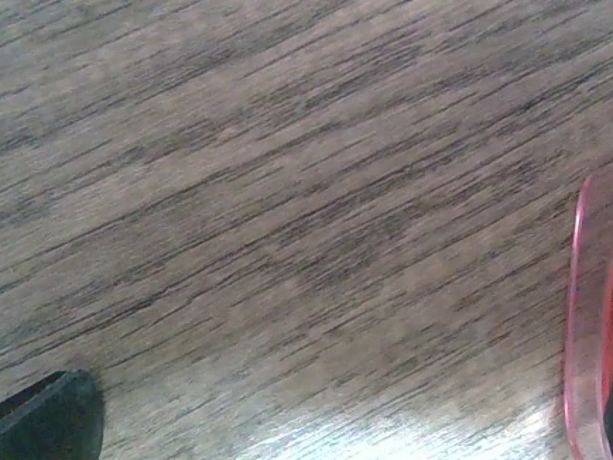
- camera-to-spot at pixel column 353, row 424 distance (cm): 10.8
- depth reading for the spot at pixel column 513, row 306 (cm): 10.6
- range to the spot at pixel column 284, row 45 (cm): 9.3
